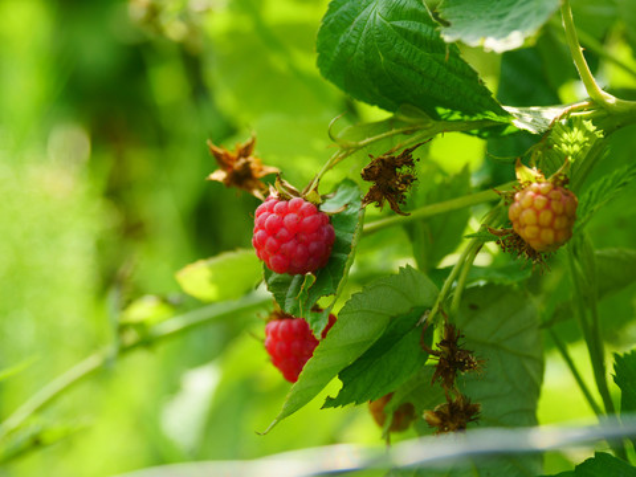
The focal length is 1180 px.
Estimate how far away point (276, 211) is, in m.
0.285
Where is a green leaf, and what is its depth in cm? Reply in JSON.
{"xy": [358, 331], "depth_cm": 27.6}
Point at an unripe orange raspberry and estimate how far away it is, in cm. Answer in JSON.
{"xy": [543, 215], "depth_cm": 25.0}
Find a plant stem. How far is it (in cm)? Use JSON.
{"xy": [436, 210], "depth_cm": 29.6}
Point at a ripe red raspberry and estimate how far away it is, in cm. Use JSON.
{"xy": [292, 236], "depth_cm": 27.2}
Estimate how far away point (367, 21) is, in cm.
28.5
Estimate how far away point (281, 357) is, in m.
0.311
